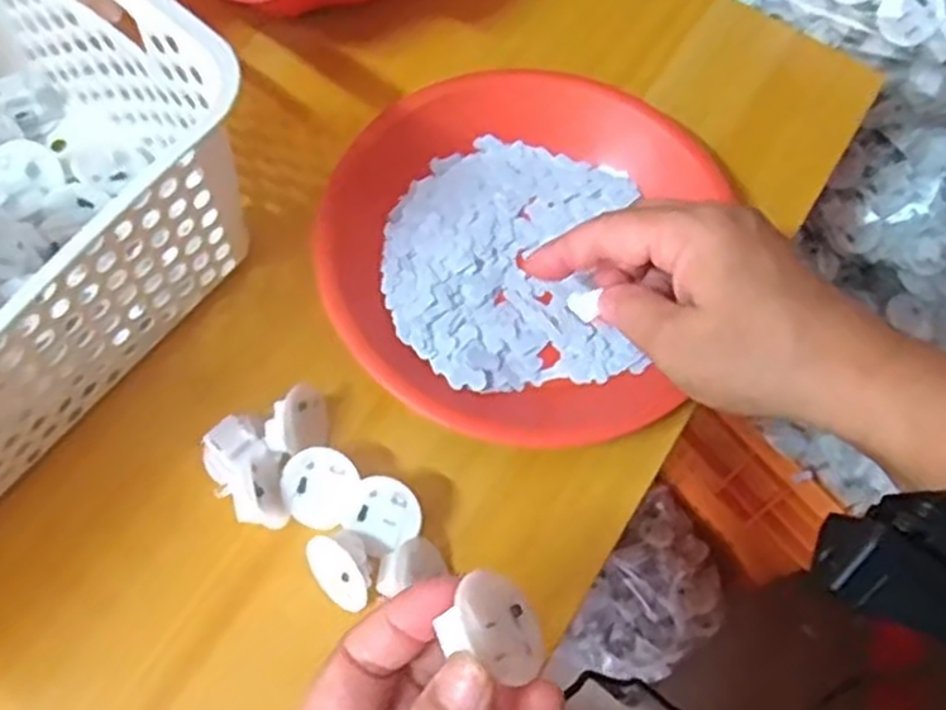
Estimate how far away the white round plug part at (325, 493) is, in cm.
36.4
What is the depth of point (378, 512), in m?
0.35
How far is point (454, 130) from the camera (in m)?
0.39
